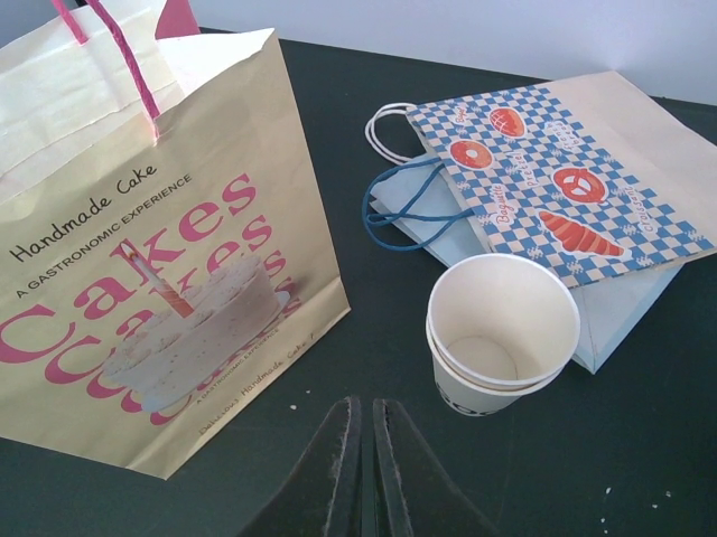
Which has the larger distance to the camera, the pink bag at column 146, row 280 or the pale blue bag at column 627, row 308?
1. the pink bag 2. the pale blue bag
2

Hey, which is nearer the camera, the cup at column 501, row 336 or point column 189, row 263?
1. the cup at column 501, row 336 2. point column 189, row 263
2

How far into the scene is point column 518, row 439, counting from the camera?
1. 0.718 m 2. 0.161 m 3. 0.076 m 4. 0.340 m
4

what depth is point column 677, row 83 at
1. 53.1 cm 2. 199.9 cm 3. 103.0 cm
1

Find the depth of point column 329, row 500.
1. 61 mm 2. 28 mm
1

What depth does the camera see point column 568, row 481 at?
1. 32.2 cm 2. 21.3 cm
1

